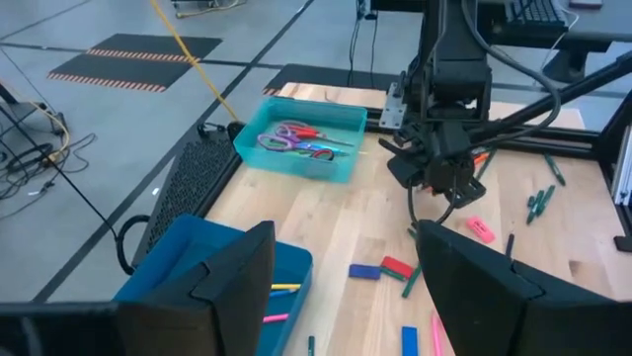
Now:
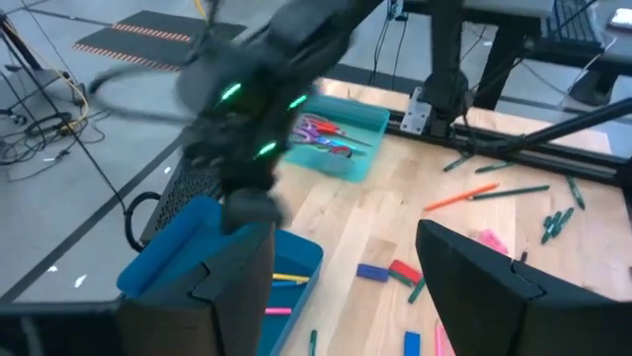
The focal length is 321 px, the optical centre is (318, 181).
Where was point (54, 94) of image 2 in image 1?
[33, 126]
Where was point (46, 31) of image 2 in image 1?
[18, 63]
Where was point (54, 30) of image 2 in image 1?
[27, 62]
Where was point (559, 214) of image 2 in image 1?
[541, 192]
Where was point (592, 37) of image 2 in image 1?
[555, 17]
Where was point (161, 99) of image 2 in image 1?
[144, 120]
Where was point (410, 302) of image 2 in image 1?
[404, 297]
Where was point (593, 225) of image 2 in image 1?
[576, 201]
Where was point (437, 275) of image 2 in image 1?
on the gripper
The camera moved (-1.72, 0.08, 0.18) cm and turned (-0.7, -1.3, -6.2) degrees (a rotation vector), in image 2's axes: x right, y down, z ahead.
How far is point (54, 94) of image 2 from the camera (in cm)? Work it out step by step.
Match in image 1: (33, 126)
Lens distortion: small
Without the rotation = (33, 126) rotated by (0.7, 1.3, 6.2) degrees = (53, 93)
Shift in x = 53 - 54 = -1 px, too small to triangulate
Depth by eye: about 256.9 cm
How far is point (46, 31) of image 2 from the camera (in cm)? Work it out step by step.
Match in image 1: (18, 63)
Lens distortion: small
Without the rotation = (18, 63) rotated by (0.7, 1.3, 6.2) degrees = (44, 30)
Shift in x = 44 - 46 = -2 px, too small to triangulate
Depth by eye: about 342.9 cm
